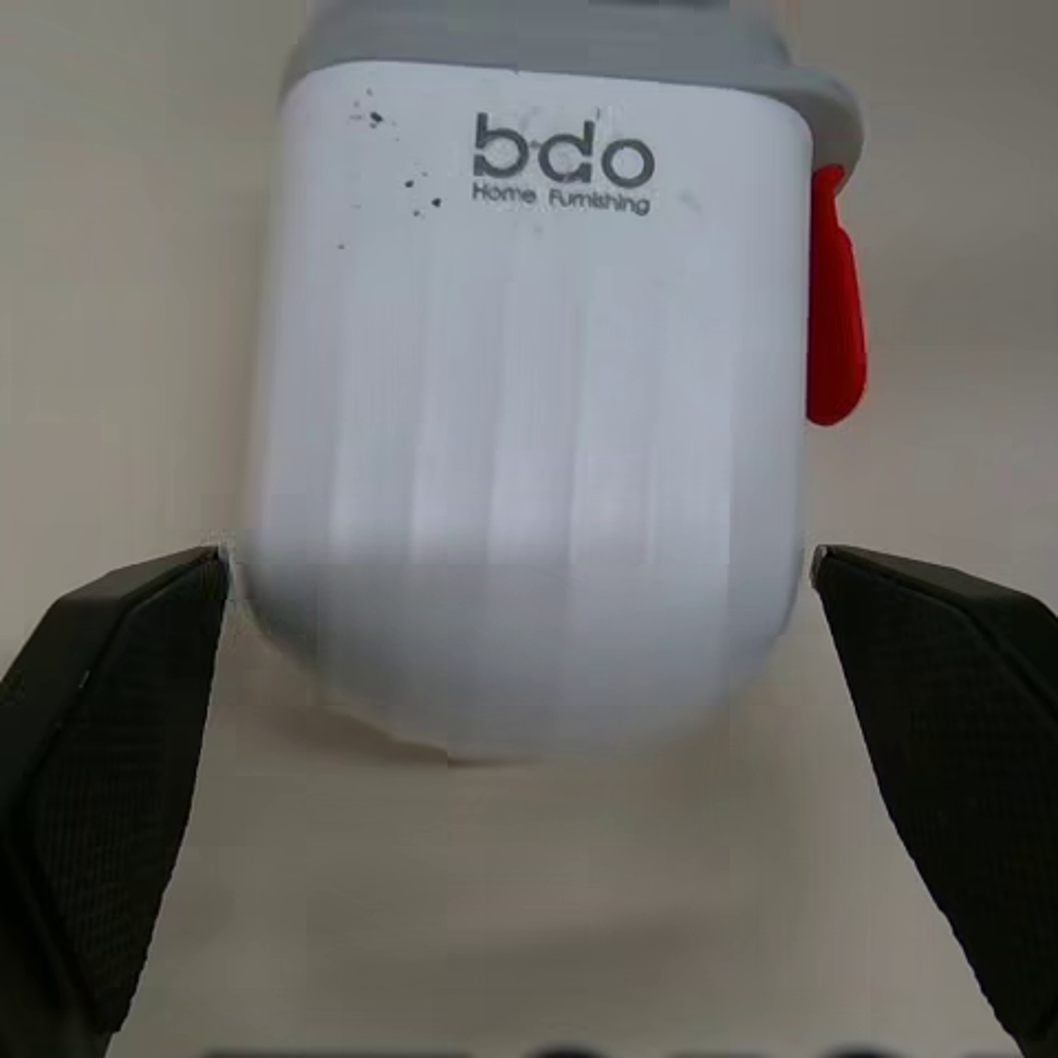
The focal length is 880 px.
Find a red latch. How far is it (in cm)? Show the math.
Pixel: (834, 298)
Edge pixels: (837, 166), (837, 424)
Span in the image = 424 - 166 = 258 px
Actual span: about 3.1 cm
Distance = focal length * actual span / span in the image = 880 * 3.1 / 258 = 10.6 cm
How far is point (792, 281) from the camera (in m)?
0.095
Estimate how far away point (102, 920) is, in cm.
6.6
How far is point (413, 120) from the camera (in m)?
0.092
